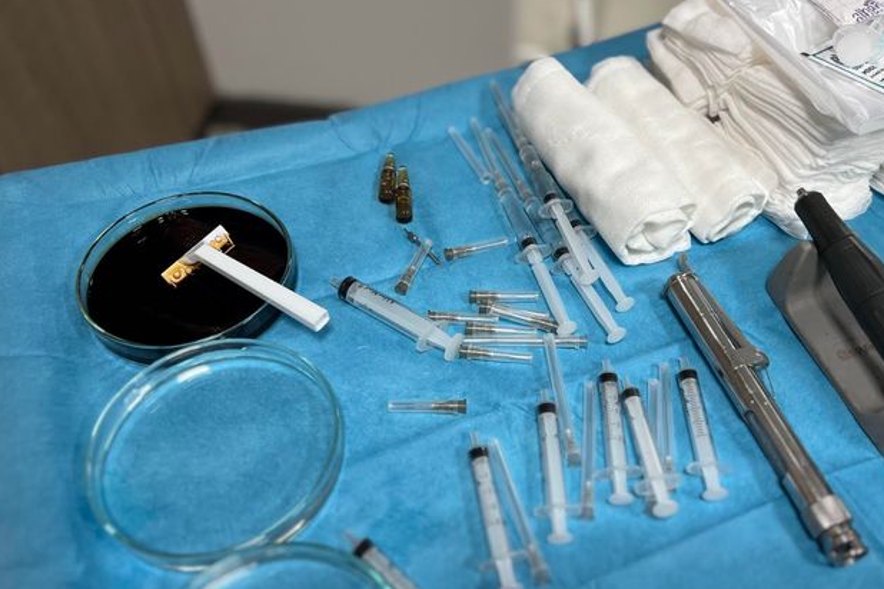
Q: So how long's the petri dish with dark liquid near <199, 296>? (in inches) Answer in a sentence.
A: Taking its longest dimension, the petri dish with dark liquid near <199, 296> measures about 3.7 inches.
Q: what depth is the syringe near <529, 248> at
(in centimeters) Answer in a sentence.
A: The syringe near <529, 248> lies at roughly 40.0 centimeters from the camera.
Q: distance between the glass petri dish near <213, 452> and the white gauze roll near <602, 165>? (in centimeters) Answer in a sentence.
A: Going straight from the glass petri dish near <213, 452> to the white gauze roll near <602, 165> covers 20.7 centimeters.
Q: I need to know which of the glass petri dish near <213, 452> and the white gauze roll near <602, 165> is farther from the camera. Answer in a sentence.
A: As for the glass petri dish near <213, 452> and the white gauze roll near <602, 165>, the farther away is the white gauze roll.
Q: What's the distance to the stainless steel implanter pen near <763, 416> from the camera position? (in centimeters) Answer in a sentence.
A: The stainless steel implanter pen near <763, 416> is at a depth of 34.6 centimeters.
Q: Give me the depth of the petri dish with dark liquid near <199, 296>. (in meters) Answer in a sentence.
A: Looking through the camera, the petri dish with dark liquid near <199, 296> is about 0.373 meters away.
